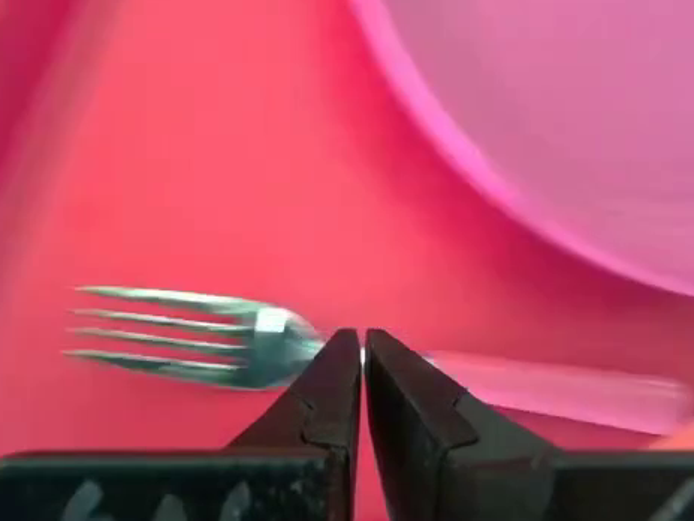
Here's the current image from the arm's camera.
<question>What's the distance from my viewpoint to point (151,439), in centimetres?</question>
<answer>15.2 cm or so.</answer>
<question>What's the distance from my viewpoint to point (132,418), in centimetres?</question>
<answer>15.2 cm or so.</answer>
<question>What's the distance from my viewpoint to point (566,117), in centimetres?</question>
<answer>19.5 cm or so.</answer>
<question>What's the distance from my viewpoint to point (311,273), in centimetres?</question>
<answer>17.3 cm or so.</answer>
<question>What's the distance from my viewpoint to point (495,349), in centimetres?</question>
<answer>17.9 cm or so.</answer>
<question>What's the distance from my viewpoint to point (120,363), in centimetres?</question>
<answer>15.4 cm or so.</answer>
